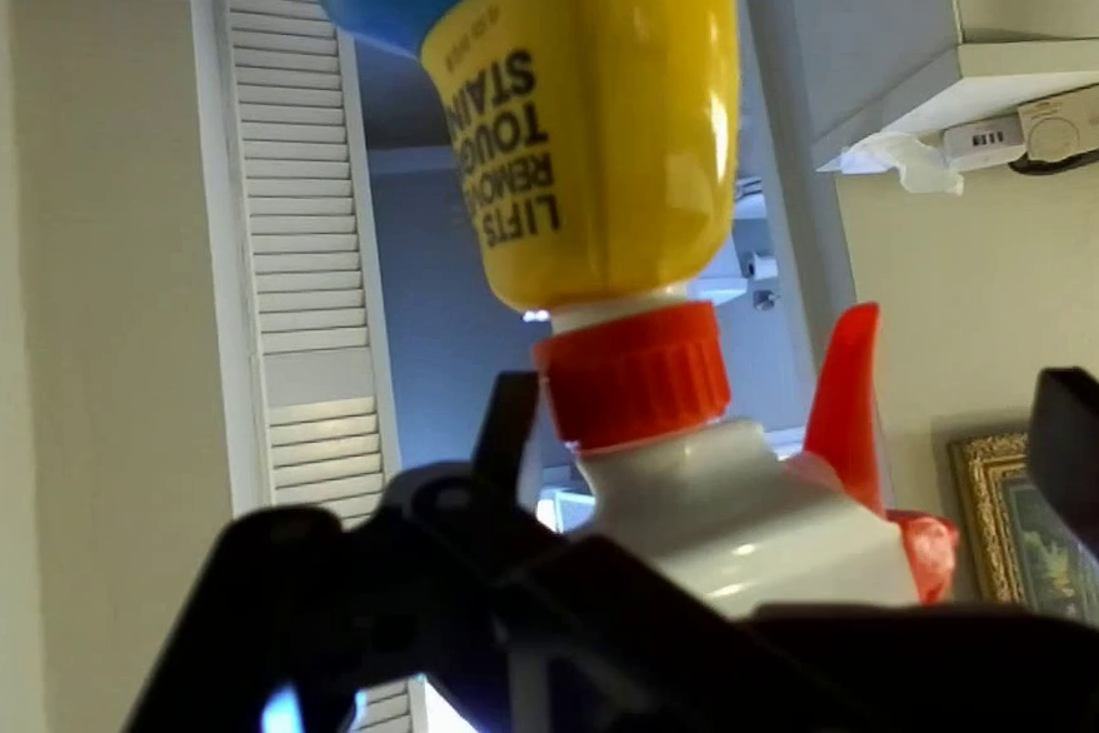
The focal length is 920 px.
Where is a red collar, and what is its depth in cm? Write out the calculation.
Position in the image: (637, 377)
Endpoints: (621, 319), (652, 439)
Apparent span = √((652 − 621)² + (439 − 319)²) = 124 px
True span ≈ 2.4 cm
Depth = focal length × true span ÷ apparent span = 920 × 2.4 ÷ 124 = 17.8 cm
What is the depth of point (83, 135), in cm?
118.6
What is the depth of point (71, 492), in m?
1.080
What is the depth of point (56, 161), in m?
1.168
